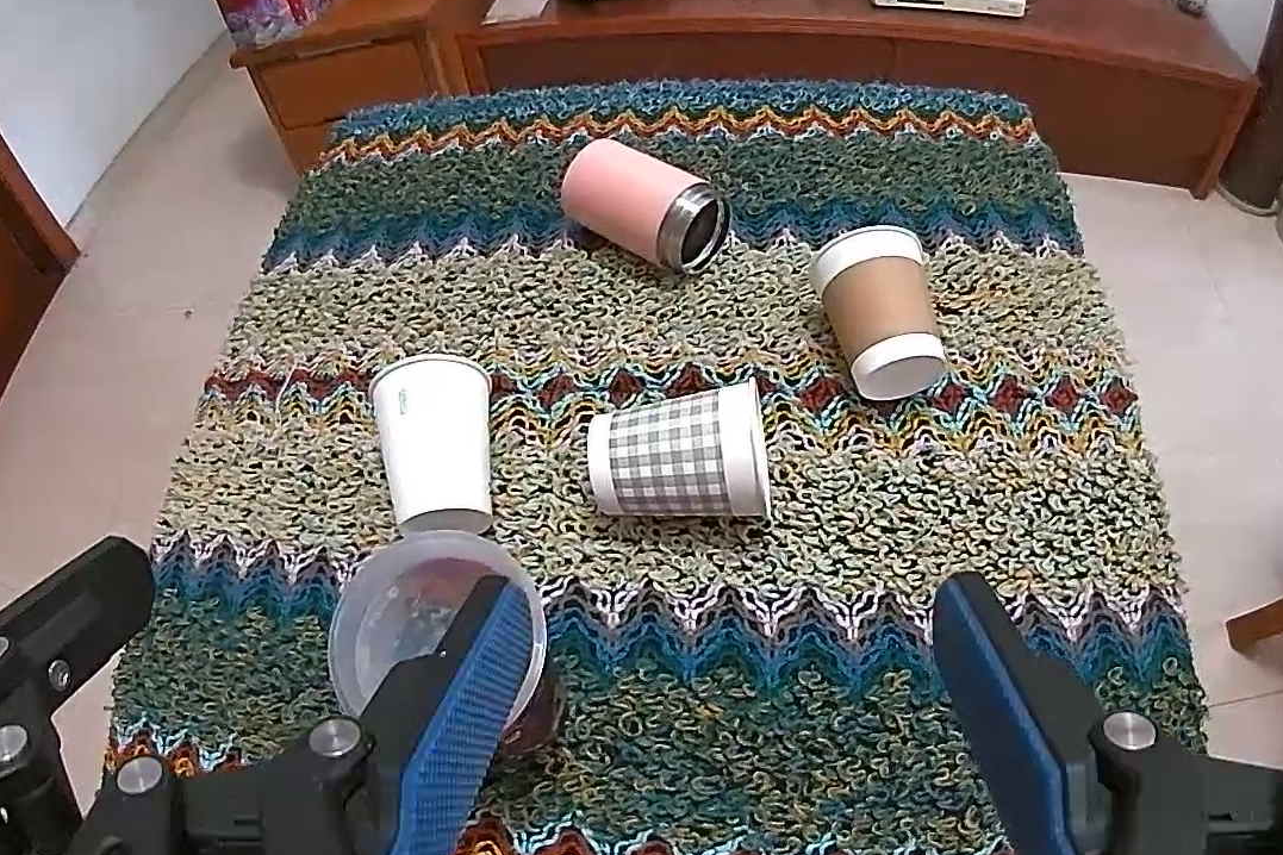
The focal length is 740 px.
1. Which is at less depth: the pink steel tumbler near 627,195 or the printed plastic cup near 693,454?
the printed plastic cup
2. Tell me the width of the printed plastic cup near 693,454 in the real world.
0.057m
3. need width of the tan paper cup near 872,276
0.057m
